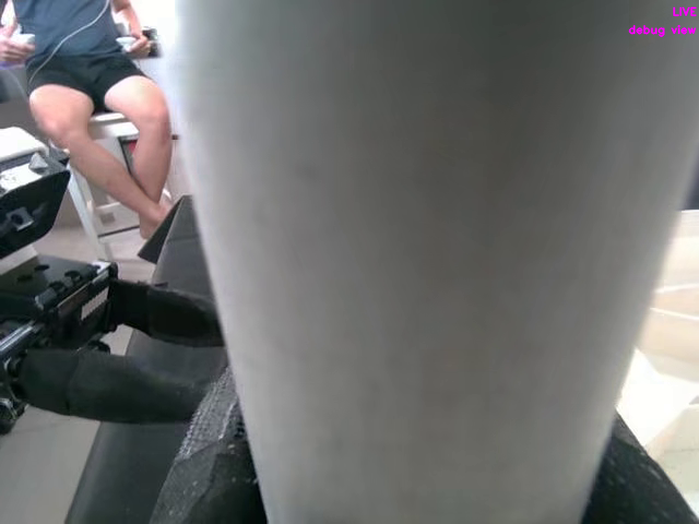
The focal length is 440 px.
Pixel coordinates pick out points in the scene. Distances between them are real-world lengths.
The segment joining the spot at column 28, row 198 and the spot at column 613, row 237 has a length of 20 cm.
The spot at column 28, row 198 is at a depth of 17 cm.
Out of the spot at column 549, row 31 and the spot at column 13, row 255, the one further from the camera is the spot at column 13, row 255.
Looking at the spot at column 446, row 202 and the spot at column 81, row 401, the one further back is the spot at column 81, row 401.
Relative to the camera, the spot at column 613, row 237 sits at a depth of 5 cm.
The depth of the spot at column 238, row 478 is 6 cm.
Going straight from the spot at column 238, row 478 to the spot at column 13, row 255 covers 18 cm.
